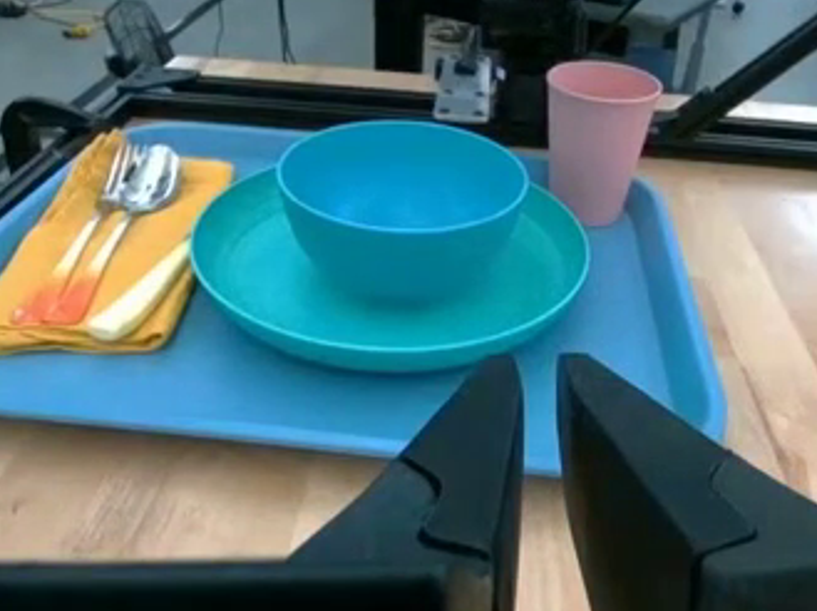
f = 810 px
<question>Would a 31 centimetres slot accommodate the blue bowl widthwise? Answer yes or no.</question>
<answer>yes</answer>
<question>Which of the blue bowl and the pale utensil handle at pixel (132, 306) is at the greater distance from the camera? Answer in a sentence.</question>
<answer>Seen from the camera, of the blue bowl and the pale utensil handle at pixel (132, 306) the further one is the blue bowl.</answer>
